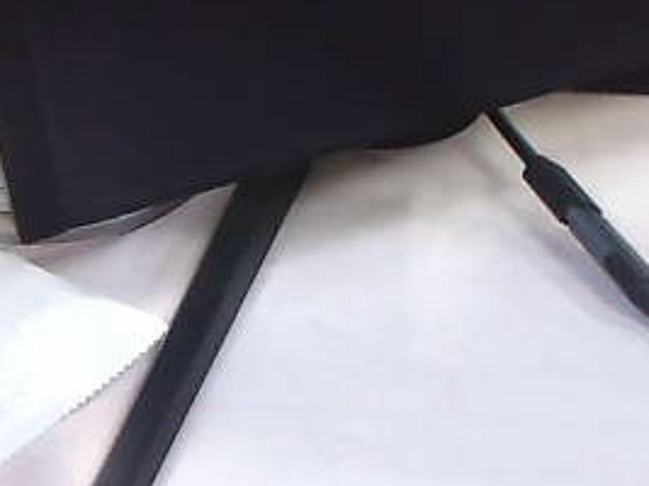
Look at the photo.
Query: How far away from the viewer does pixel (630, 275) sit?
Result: 35.7 cm
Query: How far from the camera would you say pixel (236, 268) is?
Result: 37.9 cm
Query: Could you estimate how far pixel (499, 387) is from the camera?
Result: 33.7 cm
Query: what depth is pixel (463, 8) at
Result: 35.0 cm
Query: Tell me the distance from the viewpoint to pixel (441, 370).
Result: 34.5 cm
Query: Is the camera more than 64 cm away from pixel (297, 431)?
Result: No
